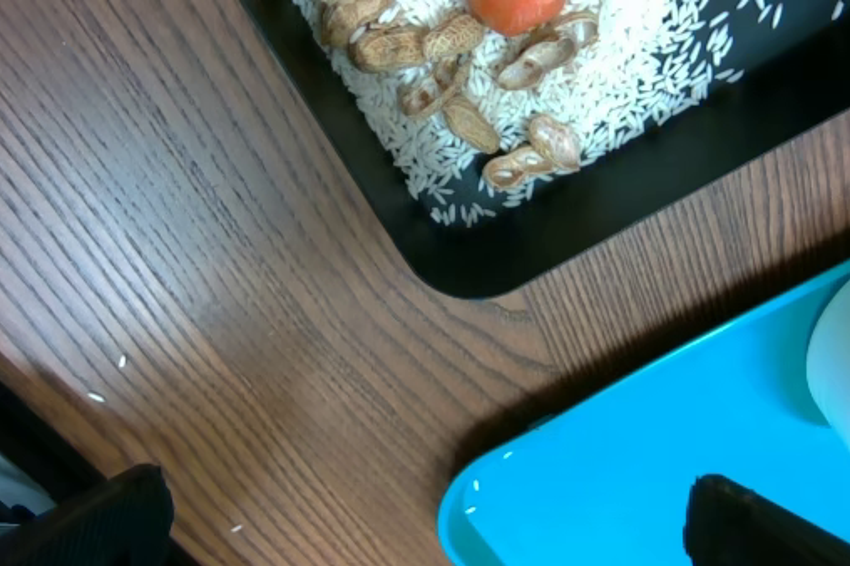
Operator: Give the straight-line distance between the black tray at (817, 66) and the tool tip. Use mm.
Robot: approx 184 millimetres
